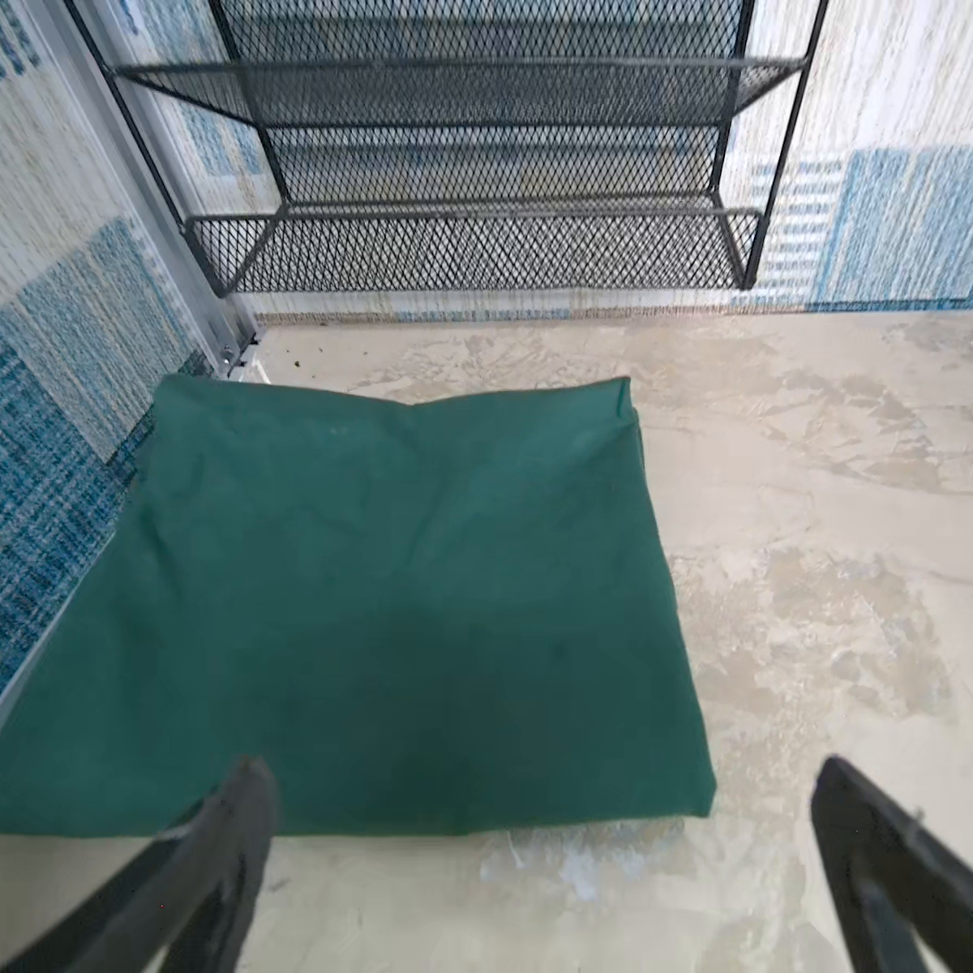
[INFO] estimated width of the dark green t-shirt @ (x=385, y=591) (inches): 10.9
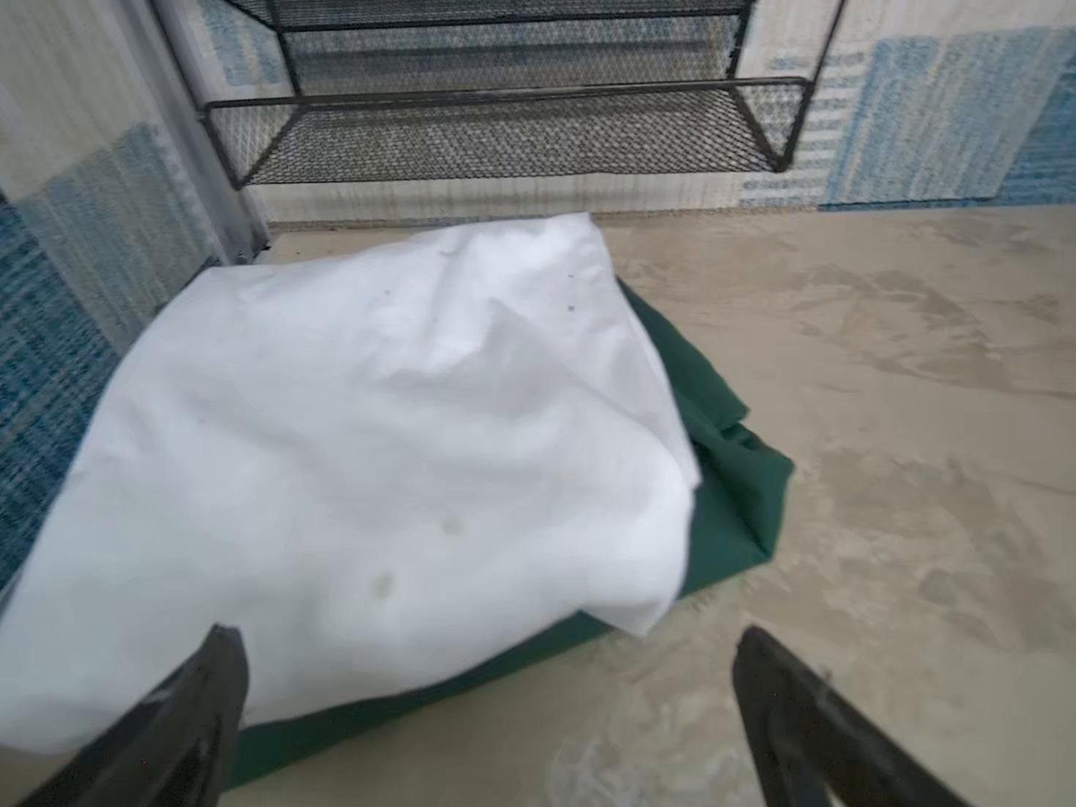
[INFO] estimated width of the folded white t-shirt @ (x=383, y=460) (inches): 8.7
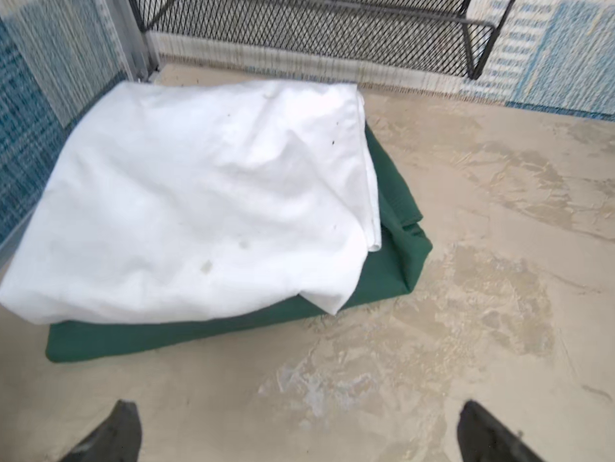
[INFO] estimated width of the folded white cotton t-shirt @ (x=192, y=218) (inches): 8.9
